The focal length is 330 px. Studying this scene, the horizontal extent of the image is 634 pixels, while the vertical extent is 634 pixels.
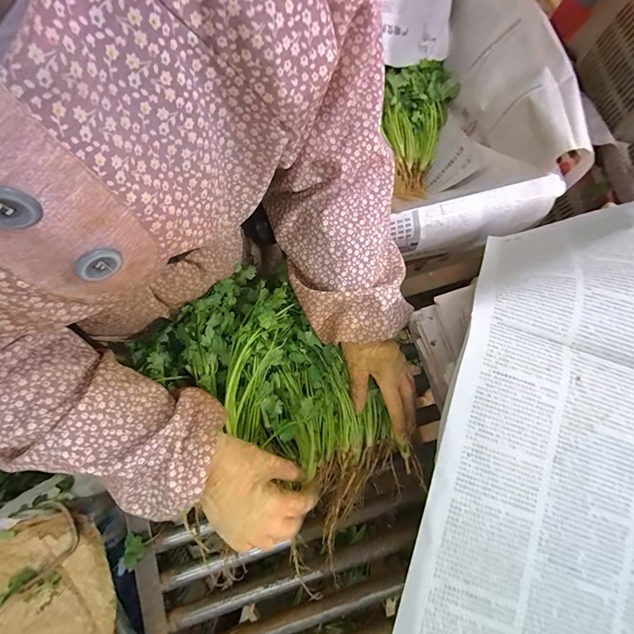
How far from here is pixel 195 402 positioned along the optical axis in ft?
1.07

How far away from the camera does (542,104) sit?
1.736 ft

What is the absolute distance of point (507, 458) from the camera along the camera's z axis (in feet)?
0.88

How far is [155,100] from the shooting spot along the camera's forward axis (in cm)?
16.3

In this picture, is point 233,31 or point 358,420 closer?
point 233,31

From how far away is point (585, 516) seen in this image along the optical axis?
26.1 cm

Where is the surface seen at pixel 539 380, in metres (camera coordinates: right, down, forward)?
(0.191, 0.054, 0.282)

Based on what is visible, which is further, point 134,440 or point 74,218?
point 134,440

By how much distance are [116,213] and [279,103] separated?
110 mm

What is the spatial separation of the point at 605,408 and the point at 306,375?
29.3cm

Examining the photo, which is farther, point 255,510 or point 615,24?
point 615,24

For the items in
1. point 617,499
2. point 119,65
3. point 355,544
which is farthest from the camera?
point 355,544

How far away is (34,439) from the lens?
0.902 feet

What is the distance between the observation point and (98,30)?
136 millimetres

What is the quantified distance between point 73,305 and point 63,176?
0.11 metres

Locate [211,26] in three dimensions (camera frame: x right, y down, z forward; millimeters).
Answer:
(-50, -138, 157)

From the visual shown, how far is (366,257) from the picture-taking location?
1.217 ft

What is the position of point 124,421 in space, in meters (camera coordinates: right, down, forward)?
(-0.174, 0.095, 0.299)

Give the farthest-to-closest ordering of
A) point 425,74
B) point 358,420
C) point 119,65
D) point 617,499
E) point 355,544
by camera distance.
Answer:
1. point 425,74
2. point 355,544
3. point 358,420
4. point 617,499
5. point 119,65

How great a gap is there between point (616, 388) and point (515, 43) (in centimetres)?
61.0

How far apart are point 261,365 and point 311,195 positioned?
197 millimetres

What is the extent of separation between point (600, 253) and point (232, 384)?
402mm

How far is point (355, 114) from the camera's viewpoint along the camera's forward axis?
1.015ft
